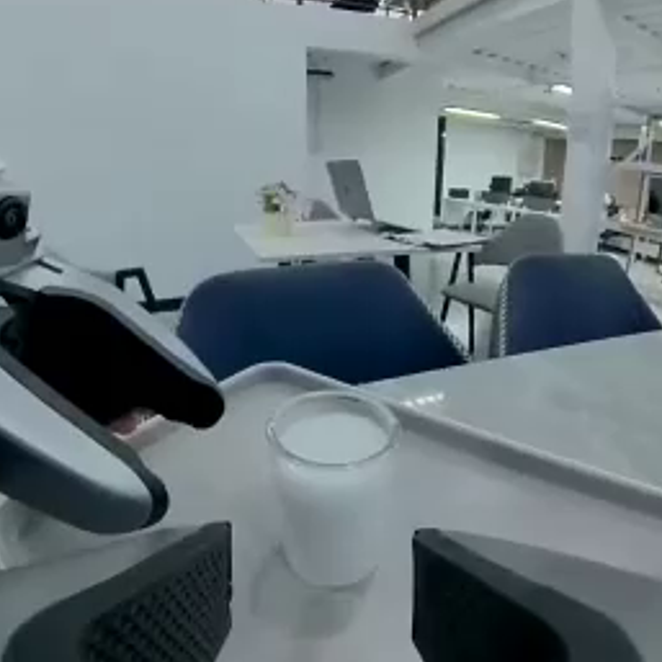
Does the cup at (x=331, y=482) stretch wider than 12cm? No
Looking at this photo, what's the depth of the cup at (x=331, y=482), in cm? 14.7cm
